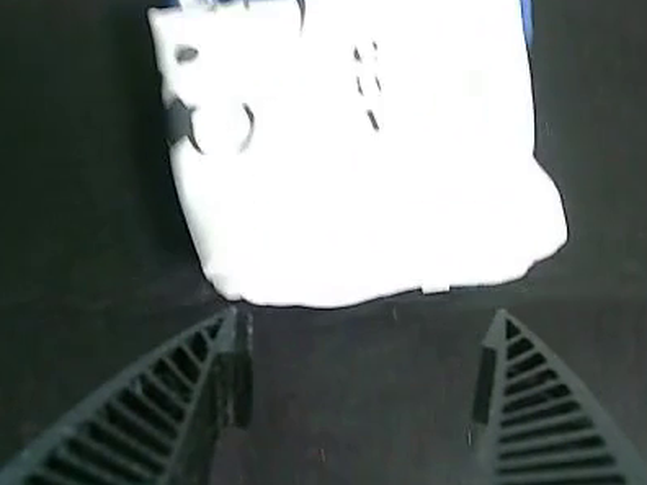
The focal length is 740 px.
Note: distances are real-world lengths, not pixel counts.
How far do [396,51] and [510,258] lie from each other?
0.343 ft

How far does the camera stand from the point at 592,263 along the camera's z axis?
387mm

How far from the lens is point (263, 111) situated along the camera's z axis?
31.1cm

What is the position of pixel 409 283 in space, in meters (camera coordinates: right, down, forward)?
(0.036, 0.017, 0.318)

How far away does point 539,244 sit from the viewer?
1.094ft

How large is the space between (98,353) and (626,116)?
0.298 metres

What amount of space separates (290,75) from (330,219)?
0.214 ft

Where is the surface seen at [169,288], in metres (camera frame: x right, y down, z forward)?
(-0.071, 0.021, 0.336)

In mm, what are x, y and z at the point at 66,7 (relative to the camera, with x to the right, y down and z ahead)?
(-125, -114, 351)

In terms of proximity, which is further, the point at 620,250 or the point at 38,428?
the point at 620,250

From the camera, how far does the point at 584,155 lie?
39.9cm

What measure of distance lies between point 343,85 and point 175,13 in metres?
0.079

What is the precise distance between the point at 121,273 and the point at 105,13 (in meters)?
0.129

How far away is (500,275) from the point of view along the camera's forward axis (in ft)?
1.092

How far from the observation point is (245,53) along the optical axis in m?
0.315

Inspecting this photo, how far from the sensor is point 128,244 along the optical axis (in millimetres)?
335

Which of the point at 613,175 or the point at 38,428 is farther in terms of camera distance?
the point at 613,175

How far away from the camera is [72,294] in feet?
1.067

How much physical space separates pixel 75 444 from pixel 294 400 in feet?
0.817

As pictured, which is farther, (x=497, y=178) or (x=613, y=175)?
(x=613, y=175)

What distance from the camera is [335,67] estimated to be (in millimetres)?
324
